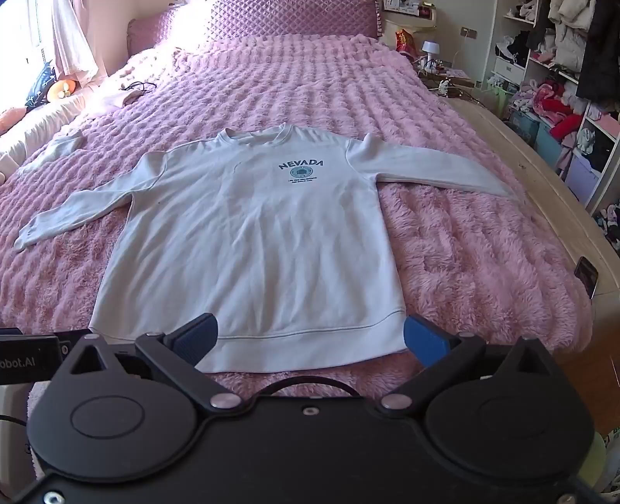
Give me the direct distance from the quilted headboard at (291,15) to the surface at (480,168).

1863 mm

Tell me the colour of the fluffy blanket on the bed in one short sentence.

The fluffy blanket is pink.

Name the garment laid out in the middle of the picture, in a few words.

A white long-sleeved sweatshirt.

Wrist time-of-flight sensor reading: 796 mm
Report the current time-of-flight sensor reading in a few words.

796 mm

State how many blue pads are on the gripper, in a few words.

Two blue pads.

